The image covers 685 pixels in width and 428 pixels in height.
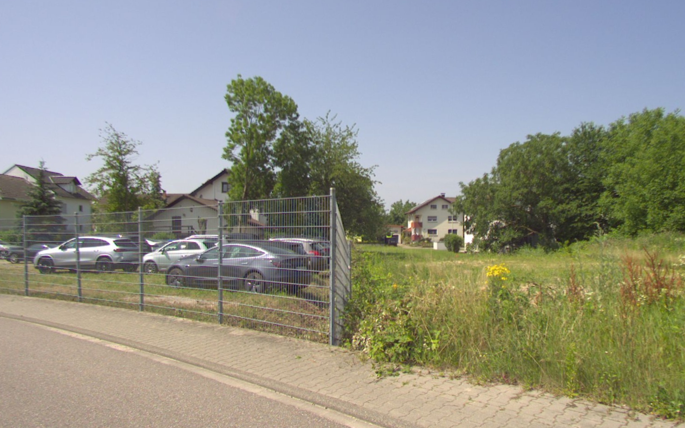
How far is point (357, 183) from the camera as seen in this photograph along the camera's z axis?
4741 cm

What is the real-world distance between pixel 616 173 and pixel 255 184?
104 feet

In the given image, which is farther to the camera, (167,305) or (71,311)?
(167,305)

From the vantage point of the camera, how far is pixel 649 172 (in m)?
33.1

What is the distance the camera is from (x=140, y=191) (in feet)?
156

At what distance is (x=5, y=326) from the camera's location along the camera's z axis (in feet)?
27.0

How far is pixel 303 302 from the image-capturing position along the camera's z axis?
1161 centimetres

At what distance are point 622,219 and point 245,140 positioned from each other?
3186 centimetres

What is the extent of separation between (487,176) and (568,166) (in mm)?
7880

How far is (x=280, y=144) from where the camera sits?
4423 cm

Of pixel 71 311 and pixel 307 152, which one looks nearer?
pixel 71 311

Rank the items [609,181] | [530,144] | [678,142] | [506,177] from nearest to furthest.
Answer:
[678,142], [609,181], [530,144], [506,177]

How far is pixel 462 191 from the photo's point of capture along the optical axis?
50649mm

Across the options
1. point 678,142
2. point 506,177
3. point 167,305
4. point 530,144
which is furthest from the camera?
point 506,177

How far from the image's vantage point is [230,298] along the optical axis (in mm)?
11490

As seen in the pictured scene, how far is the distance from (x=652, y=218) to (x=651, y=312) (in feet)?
107

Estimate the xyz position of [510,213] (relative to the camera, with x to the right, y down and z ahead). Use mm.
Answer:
(17792, 10, 48229)

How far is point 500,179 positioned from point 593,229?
33.8ft

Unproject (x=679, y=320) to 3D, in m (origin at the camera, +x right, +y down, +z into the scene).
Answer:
(3.45, 1.06, 4.58)

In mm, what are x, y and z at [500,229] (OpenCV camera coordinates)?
(16137, 1499, 46556)

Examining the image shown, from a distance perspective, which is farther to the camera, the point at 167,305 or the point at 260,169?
the point at 260,169

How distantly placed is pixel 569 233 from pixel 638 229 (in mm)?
15045

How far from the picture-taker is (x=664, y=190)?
31800mm
